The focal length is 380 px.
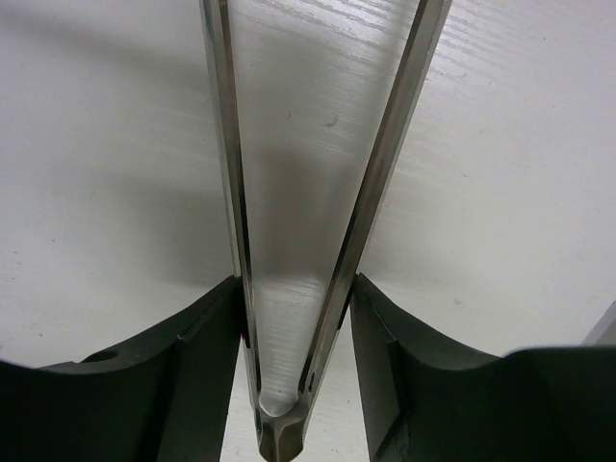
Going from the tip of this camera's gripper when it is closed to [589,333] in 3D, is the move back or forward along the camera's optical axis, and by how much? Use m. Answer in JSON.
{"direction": "forward", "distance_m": 0.021}

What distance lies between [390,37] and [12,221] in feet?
0.481

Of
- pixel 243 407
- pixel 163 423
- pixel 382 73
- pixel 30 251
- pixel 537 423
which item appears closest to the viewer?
pixel 537 423

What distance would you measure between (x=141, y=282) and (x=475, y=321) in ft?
0.463

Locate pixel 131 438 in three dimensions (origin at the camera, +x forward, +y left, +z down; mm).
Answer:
(61, 29, 33)

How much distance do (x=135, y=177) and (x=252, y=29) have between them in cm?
6.3

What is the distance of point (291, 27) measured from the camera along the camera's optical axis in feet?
0.373

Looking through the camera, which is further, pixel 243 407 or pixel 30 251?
pixel 243 407

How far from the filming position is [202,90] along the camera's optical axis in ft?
0.396

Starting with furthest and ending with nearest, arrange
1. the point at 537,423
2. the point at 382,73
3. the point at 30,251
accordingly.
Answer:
1. the point at 30,251
2. the point at 382,73
3. the point at 537,423

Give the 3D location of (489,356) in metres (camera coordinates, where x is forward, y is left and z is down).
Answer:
(0.069, -0.033, 0.023)

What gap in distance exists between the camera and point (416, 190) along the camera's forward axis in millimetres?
137

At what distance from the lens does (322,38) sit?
11.5 cm

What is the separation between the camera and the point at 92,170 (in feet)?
0.429

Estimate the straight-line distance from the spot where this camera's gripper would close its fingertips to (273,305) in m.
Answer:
0.016

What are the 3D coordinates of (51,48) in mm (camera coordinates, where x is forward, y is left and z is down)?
(114, 78, -56)

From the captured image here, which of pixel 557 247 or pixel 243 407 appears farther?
pixel 243 407

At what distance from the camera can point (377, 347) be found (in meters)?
0.088

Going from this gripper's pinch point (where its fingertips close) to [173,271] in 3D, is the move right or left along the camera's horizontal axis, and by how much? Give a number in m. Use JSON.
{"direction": "left", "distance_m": 0.048}

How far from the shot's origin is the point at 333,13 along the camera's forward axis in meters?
0.113

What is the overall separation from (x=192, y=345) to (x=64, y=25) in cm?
10.2

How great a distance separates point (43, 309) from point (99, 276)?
1.21 inches

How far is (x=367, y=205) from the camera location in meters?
0.139

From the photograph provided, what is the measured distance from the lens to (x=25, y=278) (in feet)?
0.486

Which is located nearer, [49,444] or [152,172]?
[49,444]

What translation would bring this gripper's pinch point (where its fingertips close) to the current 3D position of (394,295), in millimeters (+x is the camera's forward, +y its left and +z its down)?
(8, -40, 6)

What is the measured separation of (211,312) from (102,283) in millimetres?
73
